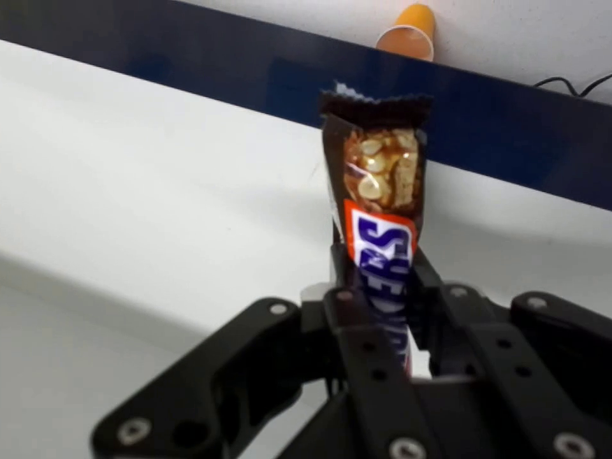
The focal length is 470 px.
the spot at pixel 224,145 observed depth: 0.23 meters
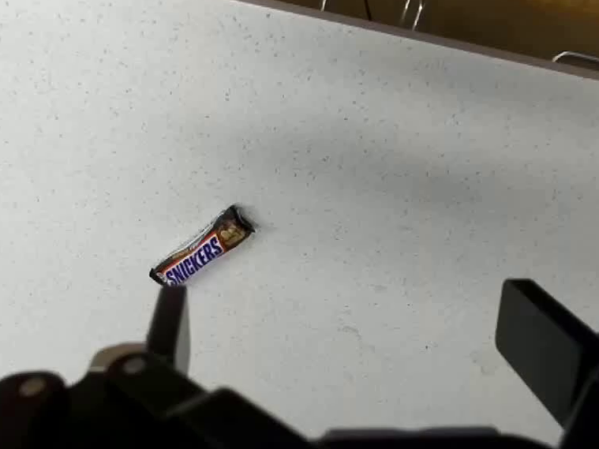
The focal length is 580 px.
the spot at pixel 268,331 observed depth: 0.61 meters
